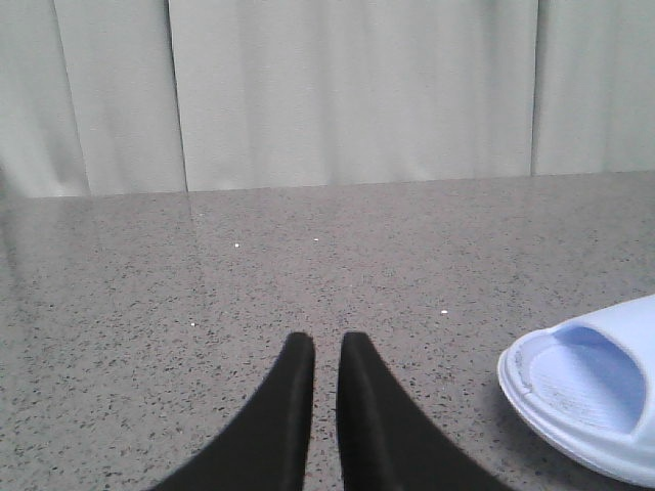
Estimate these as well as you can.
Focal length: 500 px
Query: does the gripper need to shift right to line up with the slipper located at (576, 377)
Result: yes
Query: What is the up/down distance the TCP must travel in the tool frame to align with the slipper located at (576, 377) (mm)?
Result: down 81mm
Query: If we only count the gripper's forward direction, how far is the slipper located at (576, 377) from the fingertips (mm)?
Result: 102mm
